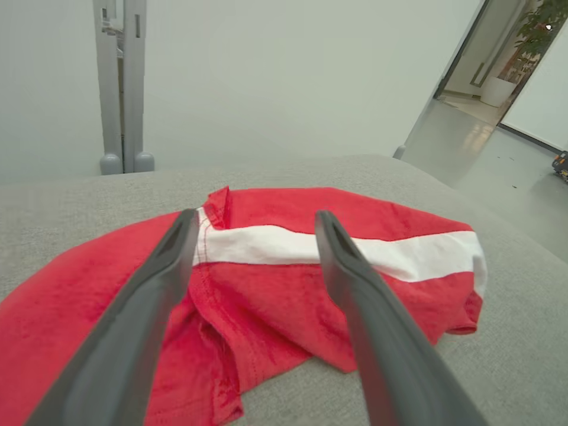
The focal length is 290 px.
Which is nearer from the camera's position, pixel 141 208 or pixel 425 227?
pixel 425 227

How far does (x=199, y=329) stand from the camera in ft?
0.580

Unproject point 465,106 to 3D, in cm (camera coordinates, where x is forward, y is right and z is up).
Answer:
(396.0, 235.0, 138.5)

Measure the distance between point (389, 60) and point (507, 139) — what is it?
3065 mm

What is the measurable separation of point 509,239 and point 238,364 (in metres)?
0.472

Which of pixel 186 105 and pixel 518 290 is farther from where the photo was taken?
pixel 186 105

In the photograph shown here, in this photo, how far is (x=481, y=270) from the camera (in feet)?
0.717

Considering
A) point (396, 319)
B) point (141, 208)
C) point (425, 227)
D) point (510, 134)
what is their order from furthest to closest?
point (510, 134), point (141, 208), point (425, 227), point (396, 319)

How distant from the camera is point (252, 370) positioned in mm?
162

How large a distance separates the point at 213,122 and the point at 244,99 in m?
0.087

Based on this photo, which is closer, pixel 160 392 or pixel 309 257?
pixel 160 392

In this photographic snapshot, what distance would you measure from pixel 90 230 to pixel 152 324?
20.9 centimetres

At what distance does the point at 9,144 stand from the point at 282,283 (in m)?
0.557

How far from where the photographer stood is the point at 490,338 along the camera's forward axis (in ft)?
0.915

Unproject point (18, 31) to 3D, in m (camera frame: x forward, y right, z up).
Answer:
(0.356, -0.389, 0.268)

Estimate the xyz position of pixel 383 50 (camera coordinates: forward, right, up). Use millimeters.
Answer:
(794, 266, 439)

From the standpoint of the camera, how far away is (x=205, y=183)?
0.341 metres

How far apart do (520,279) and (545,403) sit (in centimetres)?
16.6

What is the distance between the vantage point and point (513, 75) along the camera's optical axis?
380.5cm

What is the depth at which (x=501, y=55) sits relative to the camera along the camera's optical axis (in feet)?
12.744

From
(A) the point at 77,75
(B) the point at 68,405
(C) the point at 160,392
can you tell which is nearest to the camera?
(B) the point at 68,405

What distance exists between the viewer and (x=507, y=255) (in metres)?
0.417

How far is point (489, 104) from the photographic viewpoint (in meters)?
4.132
